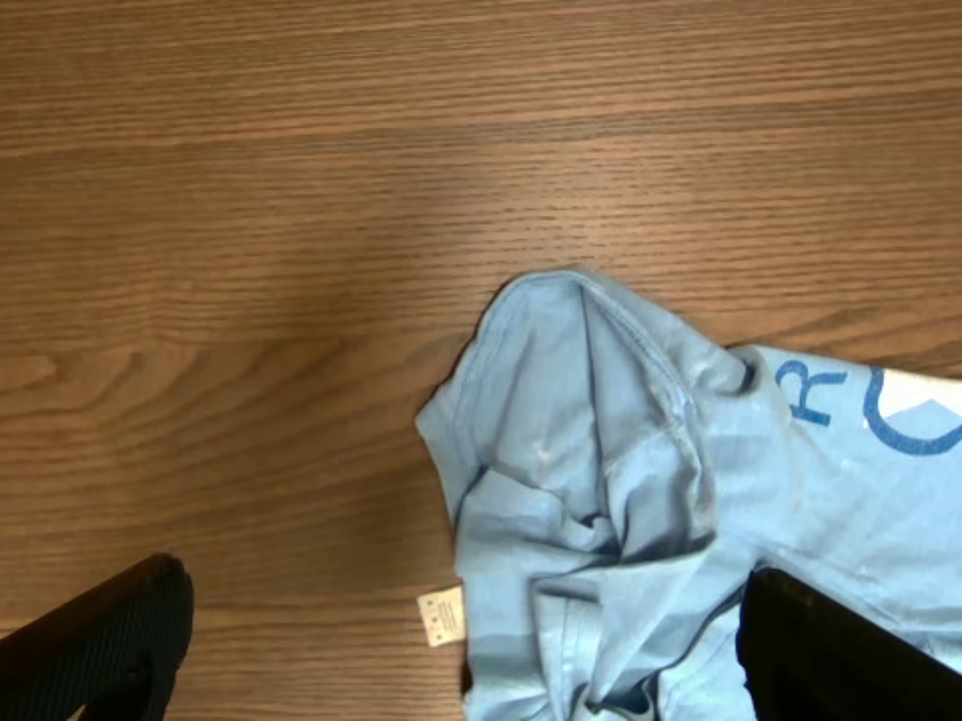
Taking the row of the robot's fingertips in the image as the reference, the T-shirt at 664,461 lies above it.
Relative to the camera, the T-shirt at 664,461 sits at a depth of 28.1 centimetres.
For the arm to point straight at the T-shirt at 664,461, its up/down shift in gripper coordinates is 9.0 centimetres down.
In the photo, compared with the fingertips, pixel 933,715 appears lower.
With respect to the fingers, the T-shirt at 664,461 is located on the right.
